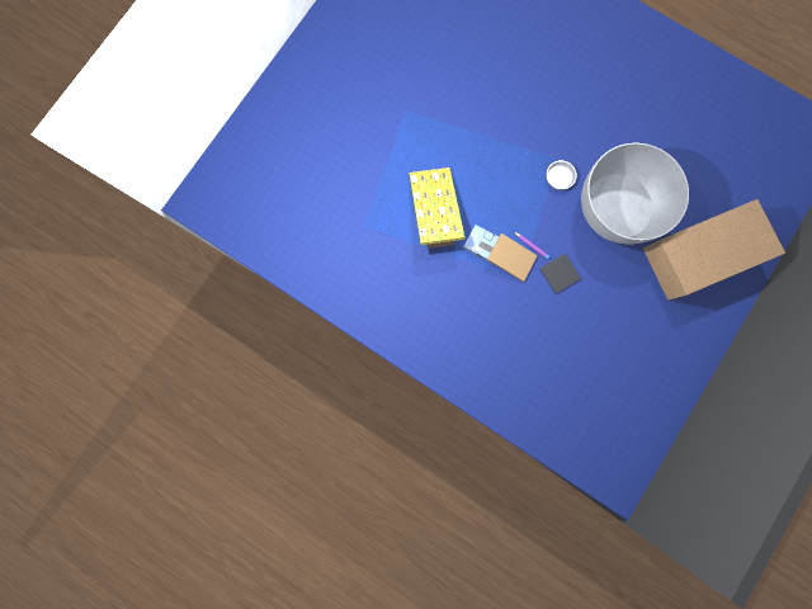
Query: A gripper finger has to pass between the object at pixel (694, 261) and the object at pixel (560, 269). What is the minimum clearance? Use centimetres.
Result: 16.4 cm
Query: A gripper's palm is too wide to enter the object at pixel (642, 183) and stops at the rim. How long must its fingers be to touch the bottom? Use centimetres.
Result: 10.4 cm
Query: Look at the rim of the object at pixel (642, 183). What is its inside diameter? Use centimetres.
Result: 21.0 cm
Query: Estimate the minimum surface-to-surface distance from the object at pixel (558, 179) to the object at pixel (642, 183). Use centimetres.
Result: 2.6 cm
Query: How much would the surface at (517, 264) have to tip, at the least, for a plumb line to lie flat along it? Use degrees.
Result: 75°
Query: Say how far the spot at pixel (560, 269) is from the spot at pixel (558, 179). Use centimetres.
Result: 21.7 cm
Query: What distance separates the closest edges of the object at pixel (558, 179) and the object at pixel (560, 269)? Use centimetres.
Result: 15.0 cm
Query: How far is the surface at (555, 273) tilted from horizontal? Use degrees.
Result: 0°
